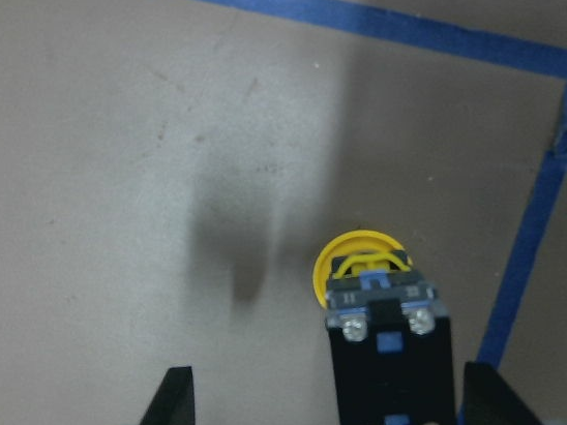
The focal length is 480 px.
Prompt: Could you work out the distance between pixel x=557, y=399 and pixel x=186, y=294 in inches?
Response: About 6.3 in, straight-line.

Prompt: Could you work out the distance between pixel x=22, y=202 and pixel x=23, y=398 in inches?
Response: About 3.5 in, straight-line.

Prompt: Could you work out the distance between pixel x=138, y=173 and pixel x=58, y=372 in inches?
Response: About 3.8 in, straight-line.

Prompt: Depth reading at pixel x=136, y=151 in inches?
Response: 7.3 in.

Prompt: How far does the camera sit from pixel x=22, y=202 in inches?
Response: It's roughly 7.6 in from the lens.

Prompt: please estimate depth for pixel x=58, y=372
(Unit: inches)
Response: Pixel x=58, y=372 sits about 8.2 in away.

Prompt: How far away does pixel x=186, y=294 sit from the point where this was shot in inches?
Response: The depth is 7.8 in.

